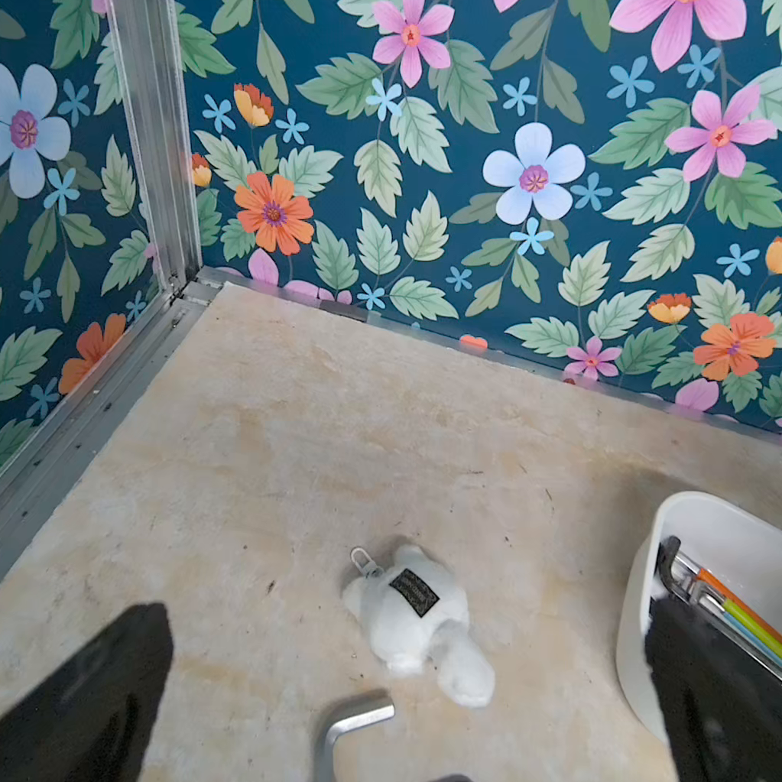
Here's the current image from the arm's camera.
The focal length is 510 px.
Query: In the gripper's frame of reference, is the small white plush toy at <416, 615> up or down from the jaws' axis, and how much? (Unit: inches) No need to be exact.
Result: It's 8 inches down in the gripper's frame.
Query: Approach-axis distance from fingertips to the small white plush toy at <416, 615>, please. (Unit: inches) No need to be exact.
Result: 6 inches along the approach axis.
